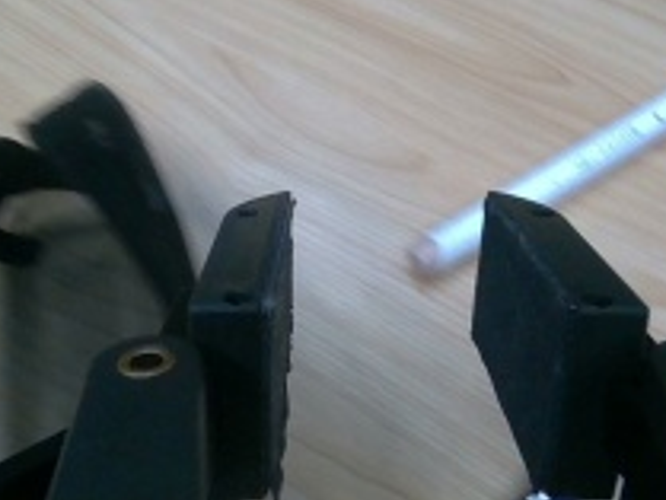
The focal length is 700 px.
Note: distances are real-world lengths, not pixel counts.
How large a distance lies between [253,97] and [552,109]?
0.11 m

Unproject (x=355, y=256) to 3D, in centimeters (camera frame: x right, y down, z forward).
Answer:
(0.7, 0.2, 22.7)

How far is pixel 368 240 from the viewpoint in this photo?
23.0 centimetres

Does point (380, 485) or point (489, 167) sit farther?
point (489, 167)

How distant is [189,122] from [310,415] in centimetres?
11.9

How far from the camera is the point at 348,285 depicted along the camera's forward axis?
22.2 centimetres

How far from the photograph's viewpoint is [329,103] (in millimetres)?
258

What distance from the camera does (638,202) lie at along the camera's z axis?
0.766 feet

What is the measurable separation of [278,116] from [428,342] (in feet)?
0.33

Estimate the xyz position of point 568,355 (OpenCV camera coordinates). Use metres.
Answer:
(0.025, 0.011, 0.074)

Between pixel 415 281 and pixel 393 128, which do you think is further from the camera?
pixel 393 128

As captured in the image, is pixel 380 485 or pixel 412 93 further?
pixel 412 93

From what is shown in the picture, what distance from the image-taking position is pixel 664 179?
0.24 metres

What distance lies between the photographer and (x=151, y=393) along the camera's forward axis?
0.07 metres

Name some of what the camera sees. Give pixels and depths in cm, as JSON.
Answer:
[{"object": "white pen", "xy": [578, 176], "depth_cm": 22.8}]

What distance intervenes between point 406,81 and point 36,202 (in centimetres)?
13.9

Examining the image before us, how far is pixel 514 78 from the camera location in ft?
0.85

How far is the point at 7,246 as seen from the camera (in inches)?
8.77
